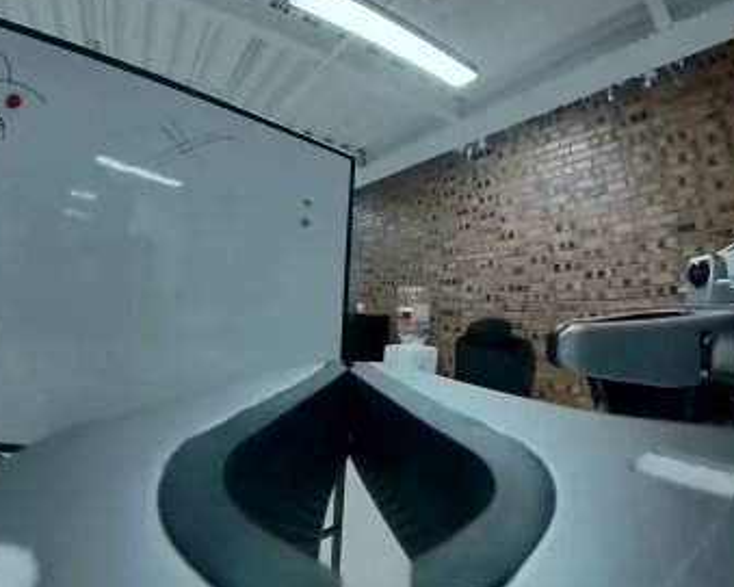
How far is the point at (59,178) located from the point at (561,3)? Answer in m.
2.48 m
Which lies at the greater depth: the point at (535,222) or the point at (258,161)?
The point at (535,222)
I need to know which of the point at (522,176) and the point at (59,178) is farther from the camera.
The point at (522,176)
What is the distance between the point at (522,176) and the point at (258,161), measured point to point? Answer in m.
1.91 m
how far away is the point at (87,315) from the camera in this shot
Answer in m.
0.57 m
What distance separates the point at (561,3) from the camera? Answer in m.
1.30 m
